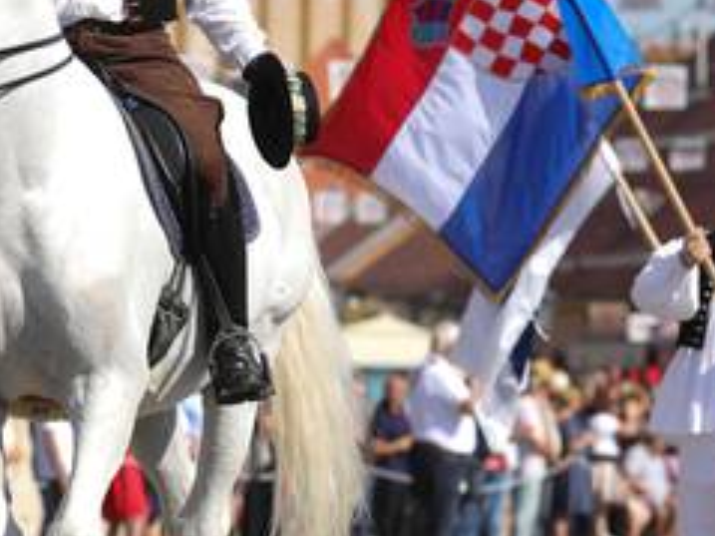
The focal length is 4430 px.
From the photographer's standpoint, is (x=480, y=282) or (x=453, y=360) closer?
(x=480, y=282)

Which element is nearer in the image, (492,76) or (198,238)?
(198,238)

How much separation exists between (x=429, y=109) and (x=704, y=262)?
4.31 meters

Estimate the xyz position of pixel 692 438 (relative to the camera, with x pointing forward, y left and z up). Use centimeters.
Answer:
(1803, -136, -69)

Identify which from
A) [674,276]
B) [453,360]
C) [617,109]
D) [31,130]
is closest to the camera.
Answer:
[31,130]

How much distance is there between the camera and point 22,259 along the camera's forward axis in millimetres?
12217

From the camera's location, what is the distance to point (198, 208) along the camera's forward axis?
43.0 feet

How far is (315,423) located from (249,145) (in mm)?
1958

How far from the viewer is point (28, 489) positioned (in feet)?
162

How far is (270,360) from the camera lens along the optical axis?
14706 mm

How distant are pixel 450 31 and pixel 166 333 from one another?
29.0 ft

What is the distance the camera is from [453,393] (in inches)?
1230

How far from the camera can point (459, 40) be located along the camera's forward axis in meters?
21.5

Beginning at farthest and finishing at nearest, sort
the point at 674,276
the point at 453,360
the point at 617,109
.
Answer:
1. the point at 453,360
2. the point at 617,109
3. the point at 674,276

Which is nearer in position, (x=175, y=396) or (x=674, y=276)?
(x=175, y=396)

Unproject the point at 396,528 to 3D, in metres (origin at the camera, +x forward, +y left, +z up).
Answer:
(43.15, -0.38, -2.53)

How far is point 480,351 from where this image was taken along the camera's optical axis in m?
24.9

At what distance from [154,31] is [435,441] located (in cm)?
1823

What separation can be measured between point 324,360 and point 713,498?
3.04 m

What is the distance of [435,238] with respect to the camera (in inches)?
851

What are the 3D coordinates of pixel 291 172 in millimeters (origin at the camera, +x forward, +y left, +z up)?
(14480, 215, 313)

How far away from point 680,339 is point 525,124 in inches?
141

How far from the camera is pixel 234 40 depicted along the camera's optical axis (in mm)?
13736
